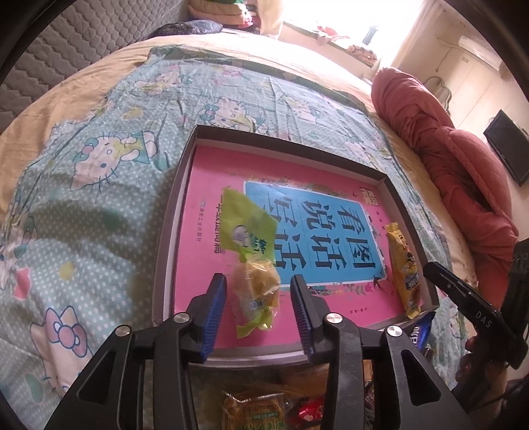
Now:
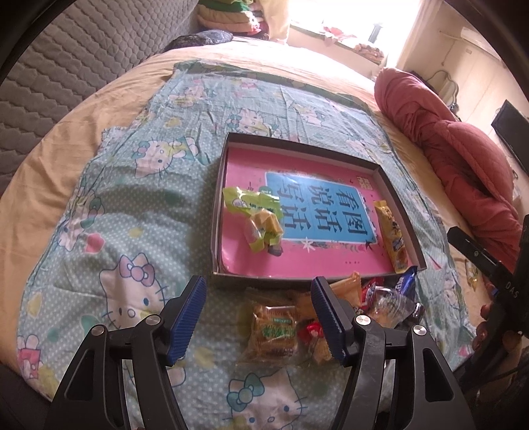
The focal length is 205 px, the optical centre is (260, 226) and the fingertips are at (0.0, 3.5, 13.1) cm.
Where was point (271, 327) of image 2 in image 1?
[249, 427]
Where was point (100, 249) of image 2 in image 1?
[26, 295]
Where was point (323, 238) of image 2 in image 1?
[323, 280]
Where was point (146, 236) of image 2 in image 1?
[78, 278]
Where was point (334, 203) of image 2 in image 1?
[336, 226]
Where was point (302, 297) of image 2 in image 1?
[294, 376]
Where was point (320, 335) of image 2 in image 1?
[316, 419]
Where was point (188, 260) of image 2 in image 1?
[130, 320]
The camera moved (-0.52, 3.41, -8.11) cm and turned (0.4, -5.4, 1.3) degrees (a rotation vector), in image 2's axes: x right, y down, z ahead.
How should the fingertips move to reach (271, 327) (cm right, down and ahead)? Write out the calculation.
In image 1: (249, 427)
Lens distortion: too large to triangulate
Depth by eye ~ 15.6 cm
Right of the camera ~ 0.9 cm
Down from the camera ~ 8.4 cm
Offset = (right, down, depth) - fingertips = (0.9, 8.4, 15.6) - (0.0, 3.5, 13.1) = (0.9, 4.9, 2.5) cm
Between the fingers? no
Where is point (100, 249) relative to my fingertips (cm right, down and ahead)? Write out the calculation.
In image 1: (26, 295)
Lens distortion: too large to triangulate
Depth by eye ~ 16.6 cm
Right of the camera ~ -16.9 cm
Down from the camera ~ 2.4 cm
Offset = (right, down, depth) - fingertips = (-16.9, 2.4, 16.6) - (0.0, 3.5, 13.1) = (-16.9, -1.1, 3.5) cm
Between the fingers? no
